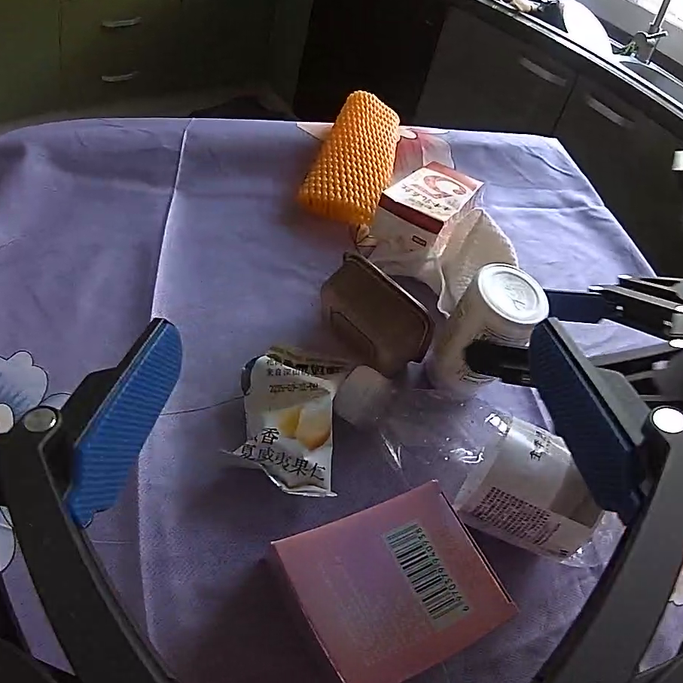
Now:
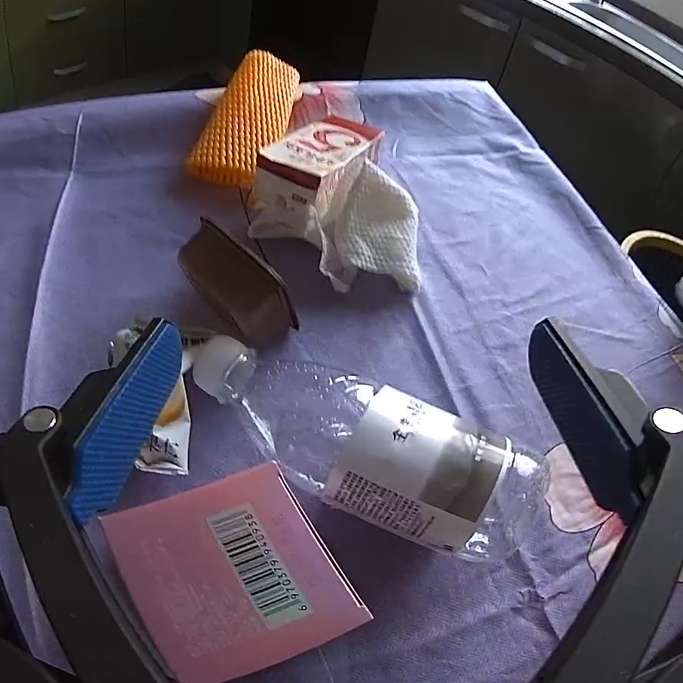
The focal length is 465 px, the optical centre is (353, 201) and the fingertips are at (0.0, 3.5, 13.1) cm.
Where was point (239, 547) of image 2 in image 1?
[411, 558]
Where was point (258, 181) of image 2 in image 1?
[376, 220]
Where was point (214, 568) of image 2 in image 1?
[389, 580]
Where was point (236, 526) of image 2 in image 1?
[408, 540]
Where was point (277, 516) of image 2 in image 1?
[442, 529]
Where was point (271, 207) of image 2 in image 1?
[389, 246]
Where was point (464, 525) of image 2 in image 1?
[583, 531]
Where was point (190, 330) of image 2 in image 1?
[326, 359]
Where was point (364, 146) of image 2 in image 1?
[469, 195]
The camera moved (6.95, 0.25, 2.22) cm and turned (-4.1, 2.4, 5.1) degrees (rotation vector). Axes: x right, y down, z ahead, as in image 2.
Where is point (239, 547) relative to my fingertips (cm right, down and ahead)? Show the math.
Match in image 1: (411, 558)
Lens distortion: too large to triangulate
Depth by eye ≈ 12.9 cm
Right of the camera ≈ -4.1 cm
Down from the camera ≈ 12.4 cm
Offset = (right, down, depth) - fingertips = (-4.1, 12.4, 12.9) - (0.0, 3.5, 13.1) = (-4.1, 8.9, -0.2) cm
Between the fingers? no
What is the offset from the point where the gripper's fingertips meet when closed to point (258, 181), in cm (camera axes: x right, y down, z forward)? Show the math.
Match in image 1: (376, 220)
Lens distortion: small
With the camera's turn undone = (376, 220) rotated by (4.1, -2.4, -5.1) degrees = (357, 185)
Disparity in x = 357 - 258 = 99 px
Pixels from centre = 357 - 353 = 4 px
Depth = (focal length × move right - pixels from centre × move ahead) / disparity = (465 × 6.95 - 4 × 2.22) / 99 = (3231.75 - 8.88) / 99 = 3222.87 / 99 = 32.6 cm
Right of the camera ≈ -6.8 cm
Down from the camera ≈ -1.4 cm
Offset = (right, down, depth) - fingertips = (-6.8, -1.4, 32.6) - (0.0, 3.5, 13.1) = (-6.8, -4.9, 19.5) cm
Between the fingers? no
